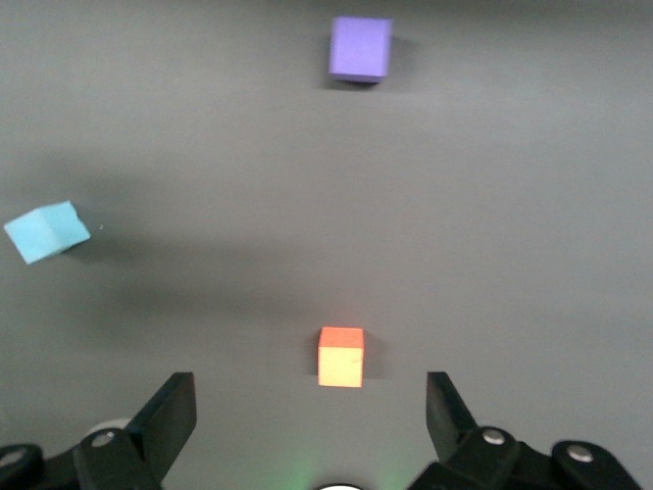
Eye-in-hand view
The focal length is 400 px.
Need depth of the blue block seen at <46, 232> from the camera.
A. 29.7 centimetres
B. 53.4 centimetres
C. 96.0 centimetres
B
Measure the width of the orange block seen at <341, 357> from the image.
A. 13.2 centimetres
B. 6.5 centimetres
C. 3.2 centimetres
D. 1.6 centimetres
B
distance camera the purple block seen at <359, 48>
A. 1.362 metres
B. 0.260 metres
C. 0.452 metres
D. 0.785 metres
C
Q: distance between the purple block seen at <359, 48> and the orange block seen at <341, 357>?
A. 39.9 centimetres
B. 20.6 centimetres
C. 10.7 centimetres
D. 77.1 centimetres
A
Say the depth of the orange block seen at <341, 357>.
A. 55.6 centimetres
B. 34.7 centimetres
A
